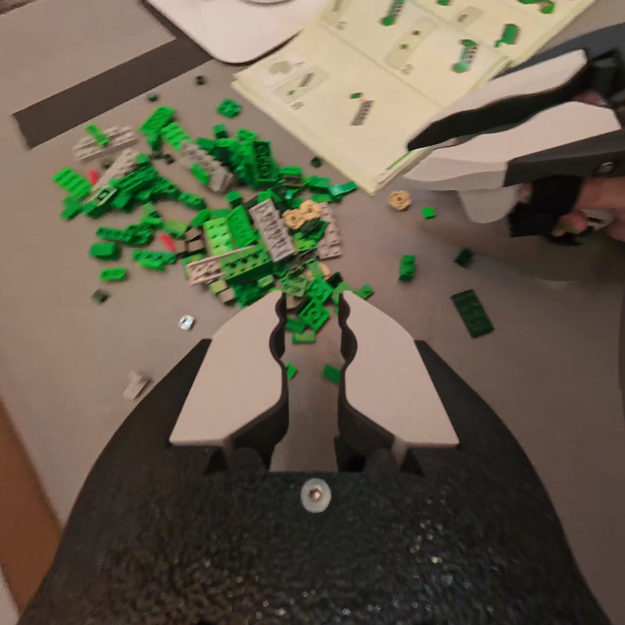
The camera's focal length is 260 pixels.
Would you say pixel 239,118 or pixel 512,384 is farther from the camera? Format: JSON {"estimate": "pixel 239,118"}
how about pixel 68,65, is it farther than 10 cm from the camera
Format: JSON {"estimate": true}
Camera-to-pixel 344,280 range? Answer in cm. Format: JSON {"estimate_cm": 19.3}
